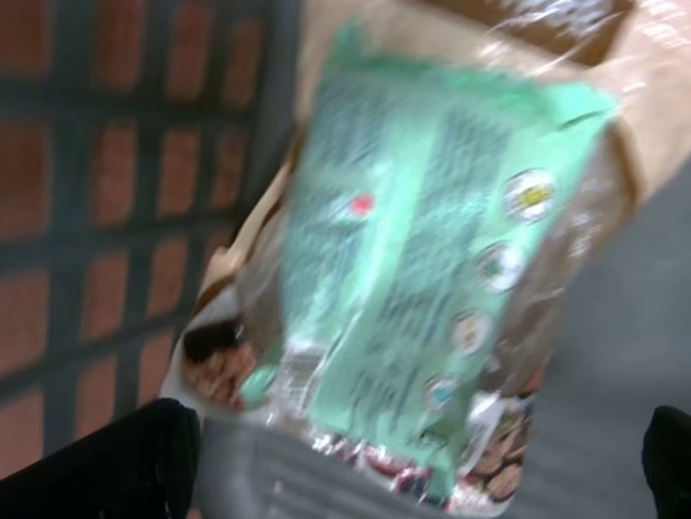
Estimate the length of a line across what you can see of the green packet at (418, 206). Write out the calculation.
Real size ≈ 11.4 cm
Endpoints: (323, 427), (477, 70)
Size in pixels = sqrt((477 - 323)^2 + (427 - 70)^2) = 389 px
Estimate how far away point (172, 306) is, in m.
0.162
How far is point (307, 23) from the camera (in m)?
0.149
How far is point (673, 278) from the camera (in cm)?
16.6
